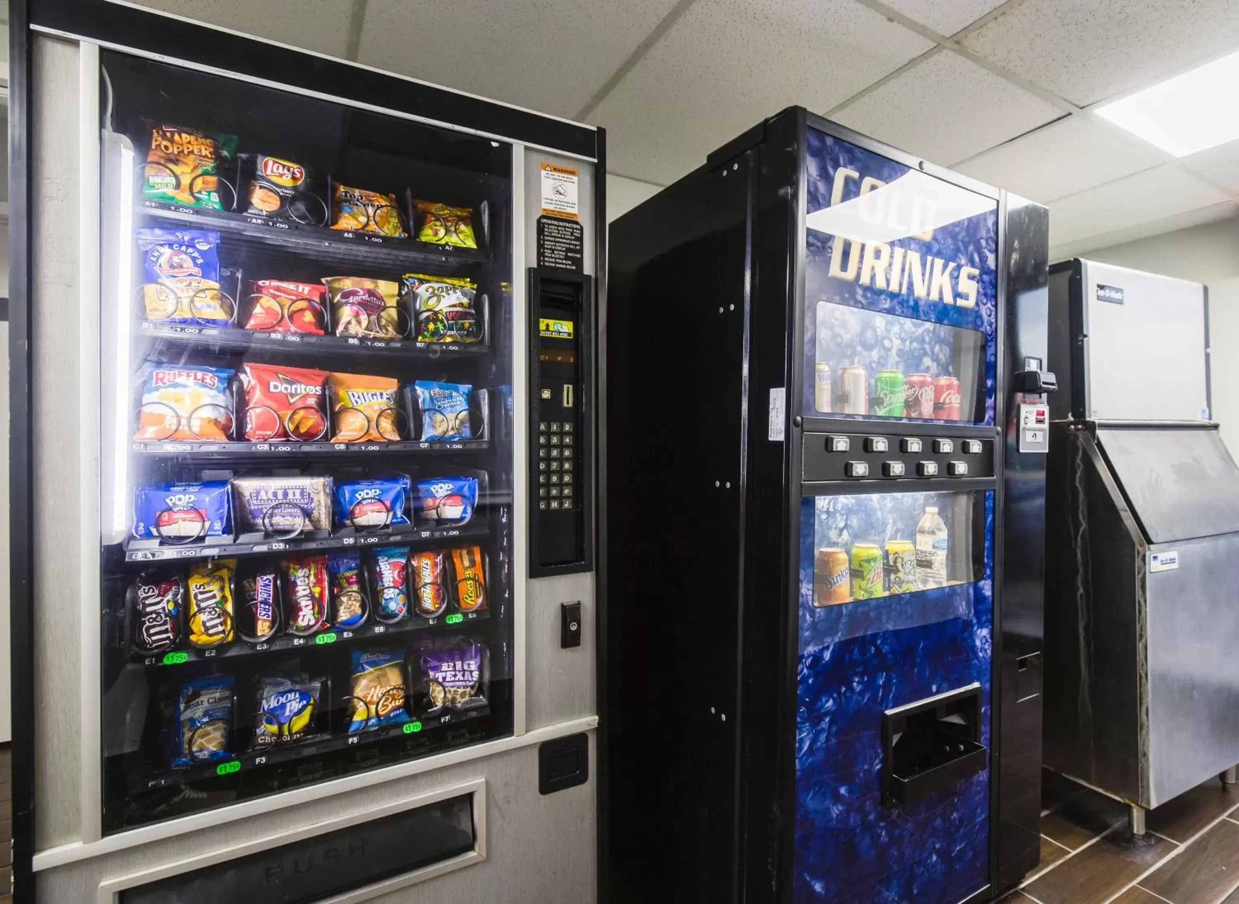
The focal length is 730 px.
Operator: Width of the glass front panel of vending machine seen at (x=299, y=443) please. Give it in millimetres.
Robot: around 667 millimetres
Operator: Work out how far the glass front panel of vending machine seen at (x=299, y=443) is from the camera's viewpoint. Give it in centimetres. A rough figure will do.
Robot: around 115 centimetres
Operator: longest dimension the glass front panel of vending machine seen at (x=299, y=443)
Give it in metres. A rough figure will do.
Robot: around 1.14 metres
